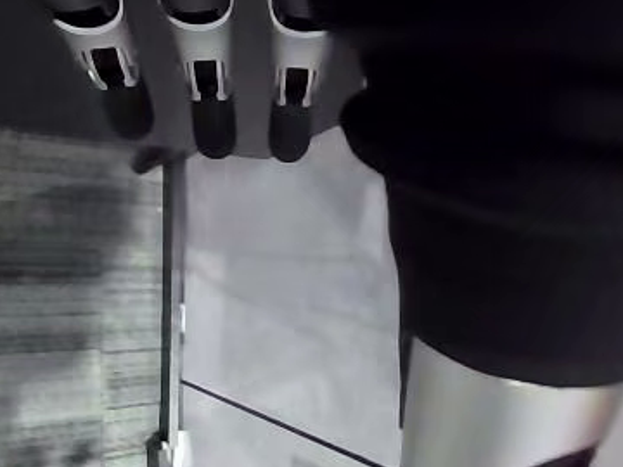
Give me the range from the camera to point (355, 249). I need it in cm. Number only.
33.1
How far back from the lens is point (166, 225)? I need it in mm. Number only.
668
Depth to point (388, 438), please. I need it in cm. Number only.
29.9
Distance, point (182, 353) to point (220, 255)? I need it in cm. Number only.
15.5
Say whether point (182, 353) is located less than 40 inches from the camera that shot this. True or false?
true
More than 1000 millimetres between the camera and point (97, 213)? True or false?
false
